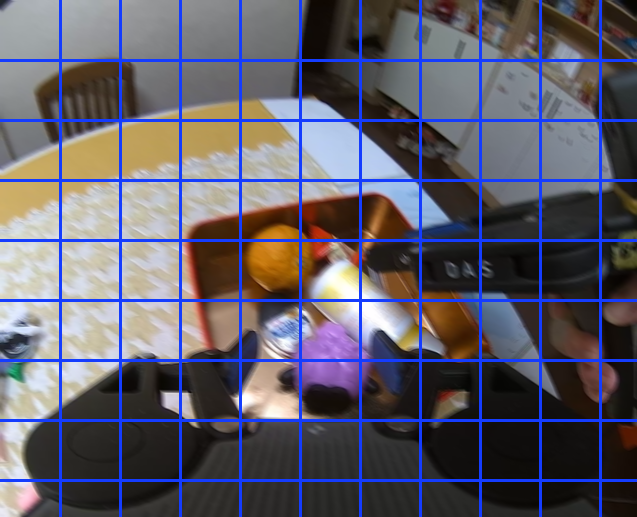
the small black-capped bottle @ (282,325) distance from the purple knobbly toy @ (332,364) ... 5.5 cm
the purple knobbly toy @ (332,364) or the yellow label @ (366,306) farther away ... the yellow label
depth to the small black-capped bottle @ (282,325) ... 21.7 cm
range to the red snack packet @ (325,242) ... 26.7 cm
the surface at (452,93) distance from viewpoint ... 164.3 cm
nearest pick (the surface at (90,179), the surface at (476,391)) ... the surface at (476,391)
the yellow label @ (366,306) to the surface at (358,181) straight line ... 22.6 cm
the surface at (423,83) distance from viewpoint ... 181.8 cm
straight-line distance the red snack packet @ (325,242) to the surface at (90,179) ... 33.4 cm
